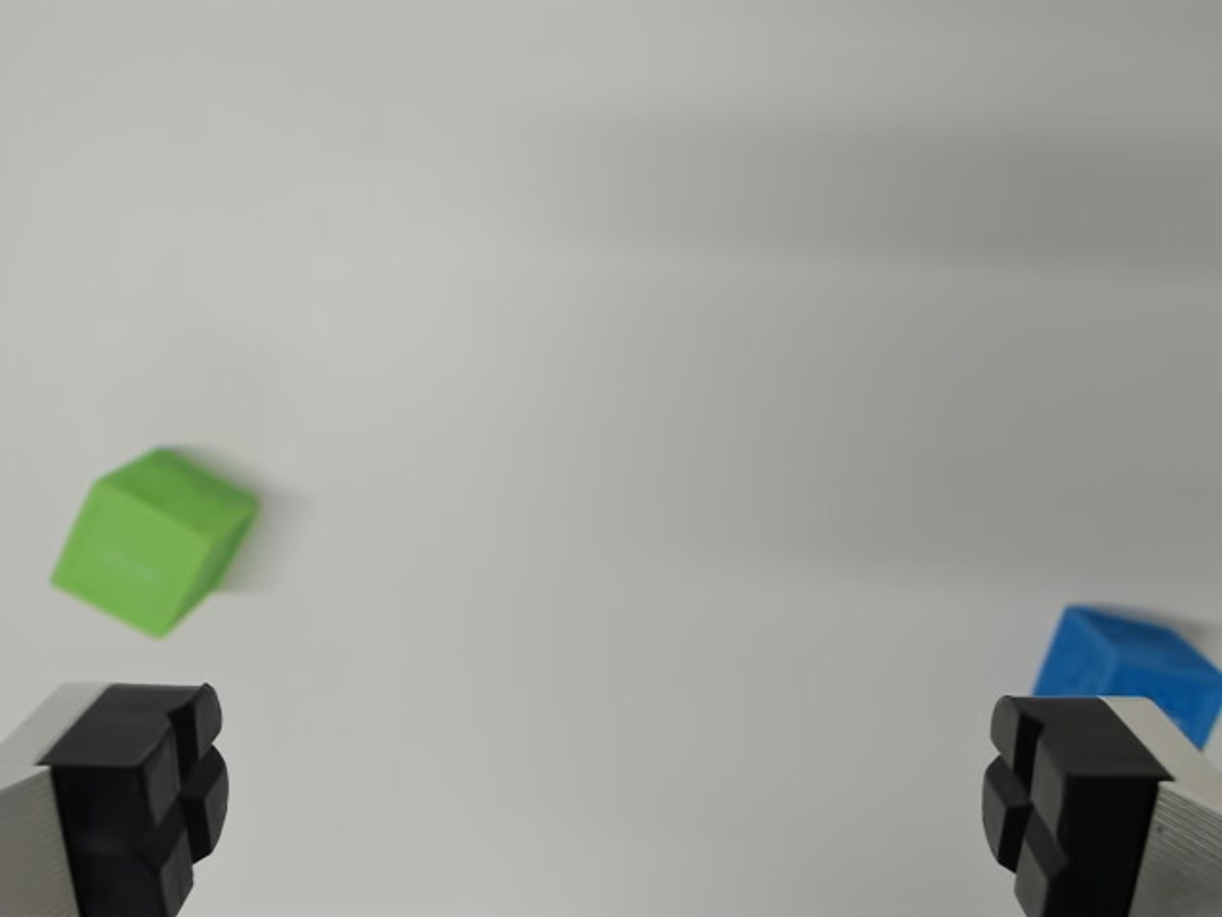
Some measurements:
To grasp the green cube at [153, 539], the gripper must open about 6.9 centimeters.
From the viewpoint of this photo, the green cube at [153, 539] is 41.3 centimeters away.
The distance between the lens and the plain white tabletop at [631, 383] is 44.2 centimeters.
